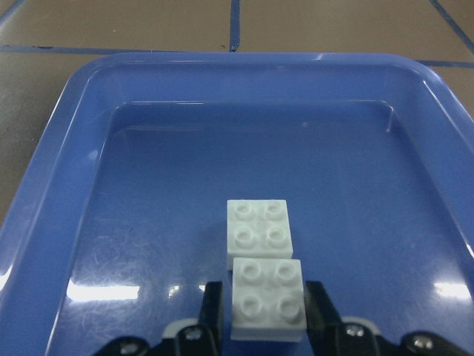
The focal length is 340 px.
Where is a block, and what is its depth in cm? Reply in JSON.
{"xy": [267, 285], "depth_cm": 15.3}
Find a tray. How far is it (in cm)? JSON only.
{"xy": [155, 137], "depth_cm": 24.4}
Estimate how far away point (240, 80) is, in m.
0.26
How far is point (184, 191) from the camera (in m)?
0.21
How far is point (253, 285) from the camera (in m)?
0.15
